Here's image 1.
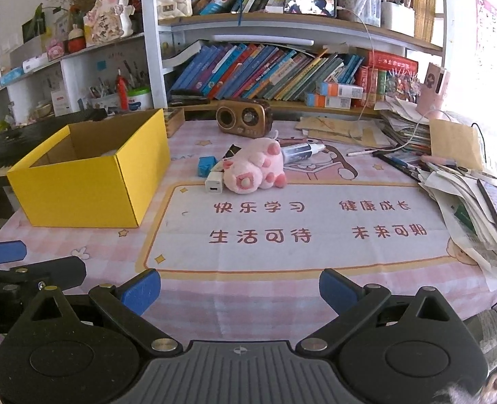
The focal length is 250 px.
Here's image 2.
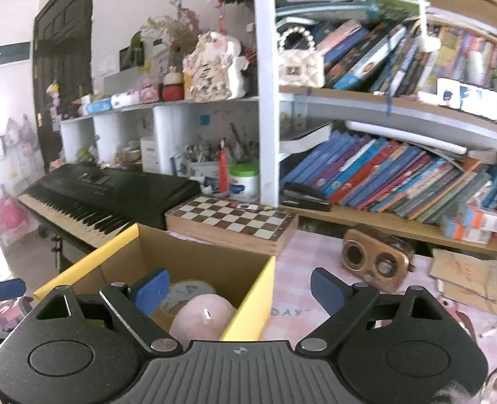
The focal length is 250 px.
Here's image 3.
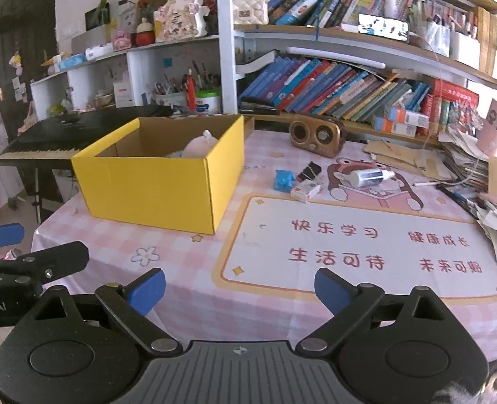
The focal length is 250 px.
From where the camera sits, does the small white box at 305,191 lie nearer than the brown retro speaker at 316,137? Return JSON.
{"estimate": true}
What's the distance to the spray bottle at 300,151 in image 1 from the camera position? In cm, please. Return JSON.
{"estimate_cm": 49.0}
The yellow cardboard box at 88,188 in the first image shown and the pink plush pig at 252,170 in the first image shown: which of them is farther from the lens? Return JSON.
{"estimate": "pink plush pig"}
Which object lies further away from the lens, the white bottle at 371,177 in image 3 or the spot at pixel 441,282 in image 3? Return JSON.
{"estimate": "white bottle at 371,177 in image 3"}
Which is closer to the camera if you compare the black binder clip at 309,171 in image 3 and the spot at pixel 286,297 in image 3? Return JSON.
{"estimate": "spot at pixel 286,297 in image 3"}
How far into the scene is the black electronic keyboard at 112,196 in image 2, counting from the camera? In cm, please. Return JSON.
{"estimate_cm": 69.5}
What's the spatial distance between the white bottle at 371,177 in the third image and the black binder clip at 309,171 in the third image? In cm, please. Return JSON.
{"estimate_cm": 12.9}
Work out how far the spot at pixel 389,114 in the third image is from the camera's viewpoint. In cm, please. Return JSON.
{"estimate_cm": 65.4}
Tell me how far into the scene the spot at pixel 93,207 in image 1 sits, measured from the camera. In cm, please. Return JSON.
{"estimate_cm": 31.6}
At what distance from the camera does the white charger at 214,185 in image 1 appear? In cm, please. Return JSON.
{"estimate_cm": 40.5}
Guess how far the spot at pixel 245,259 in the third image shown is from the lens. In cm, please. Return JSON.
{"estimate_cm": 31.9}
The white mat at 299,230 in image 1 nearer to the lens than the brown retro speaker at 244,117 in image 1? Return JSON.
{"estimate": true}
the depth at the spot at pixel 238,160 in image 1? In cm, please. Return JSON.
{"estimate_cm": 39.3}
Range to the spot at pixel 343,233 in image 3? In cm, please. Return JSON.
{"estimate_cm": 35.9}
